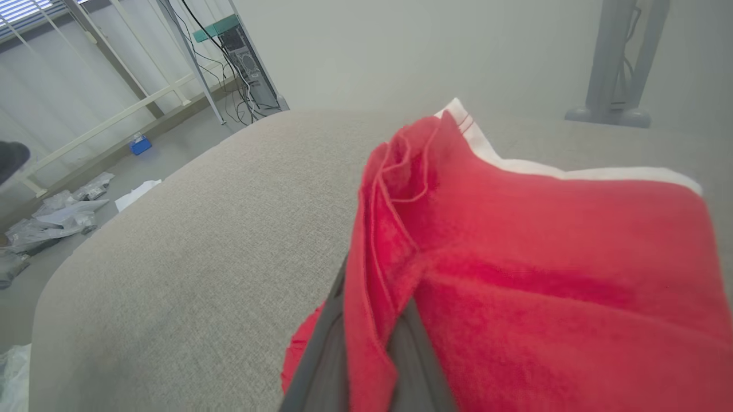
how far is the point at (382, 84) from the point at (485, 86) in real life
A rough figure will do. Don't use digits. twenty-eight centimetres
How far into the scene is the point at (382, 84), counting from the camera? A rough figure will do. Don't use digits. seventy-three centimetres
What's the distance from my viewpoint to the point at (439, 56)? A rough figure will do. Don't use digits. fifty-eight centimetres
Check which of the point at (485, 86) and the point at (571, 38) is farther from the camera. the point at (485, 86)
Taking the point at (653, 86) as the reference, how far behind it is the point at (432, 83) in depth? A rough figure will do. Don't use digits. twenty-four centimetres
Give an estimate of the distance between the point at (653, 86) and the point at (432, 83). A rough figure will do. Don't use digits. thirty-eight centimetres
I'd like the distance from the camera to the point at (328, 42). A rough figure will do. Don't use digits. seventy-six centimetres
